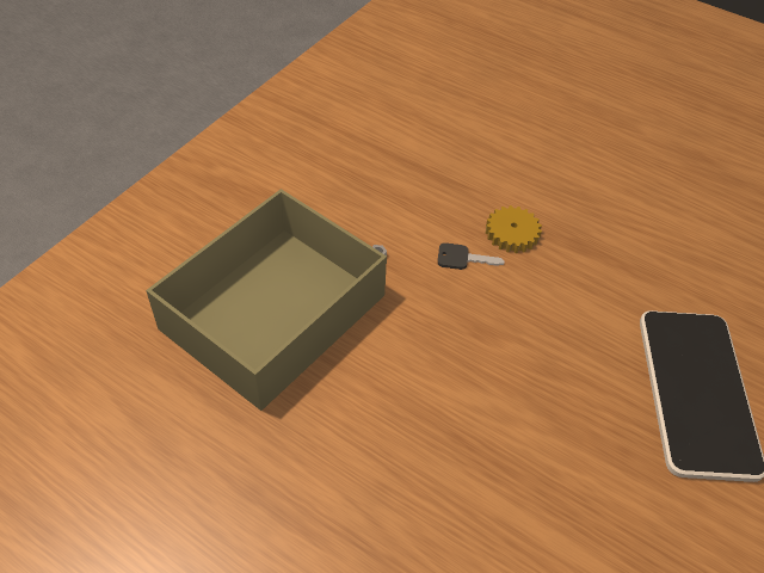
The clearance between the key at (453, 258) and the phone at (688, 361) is 0.118 m.
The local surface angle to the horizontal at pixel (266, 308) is 0 deg.
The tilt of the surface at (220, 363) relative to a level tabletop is 90 deg.
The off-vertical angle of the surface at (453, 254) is 89 deg.
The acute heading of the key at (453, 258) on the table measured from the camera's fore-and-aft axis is 84 deg.
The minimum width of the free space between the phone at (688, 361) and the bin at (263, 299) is 0.205 m.
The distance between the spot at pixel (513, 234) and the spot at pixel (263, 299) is 0.220 m.
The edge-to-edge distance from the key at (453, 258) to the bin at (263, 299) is 0.057 m.
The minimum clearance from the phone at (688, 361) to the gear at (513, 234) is 0.107 m.
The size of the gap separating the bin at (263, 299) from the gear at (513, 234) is 0.110 m.
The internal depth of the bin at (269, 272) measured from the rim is 0.046 m.
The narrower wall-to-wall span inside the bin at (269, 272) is 0.107 m.
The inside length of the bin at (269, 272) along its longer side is 0.136 m.
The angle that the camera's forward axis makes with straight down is 39 deg.
